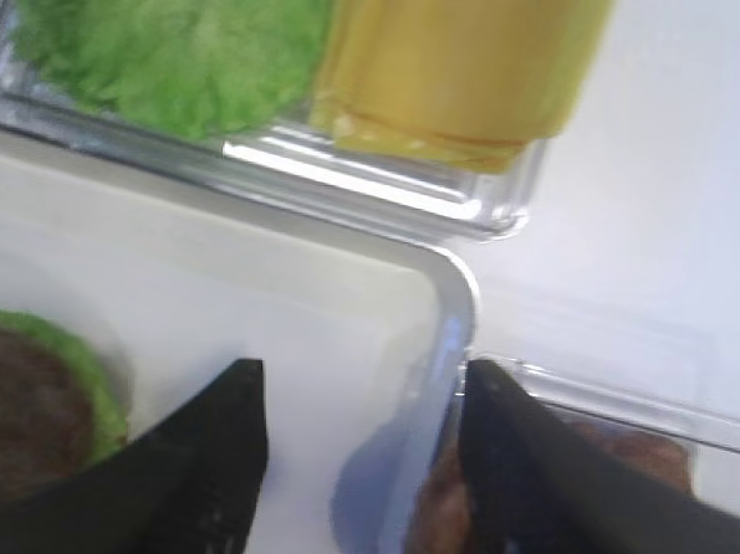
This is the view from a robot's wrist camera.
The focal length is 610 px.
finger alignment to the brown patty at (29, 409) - 12.8 cm left, then 6.4 cm down
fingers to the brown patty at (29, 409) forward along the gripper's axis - 9.5 cm
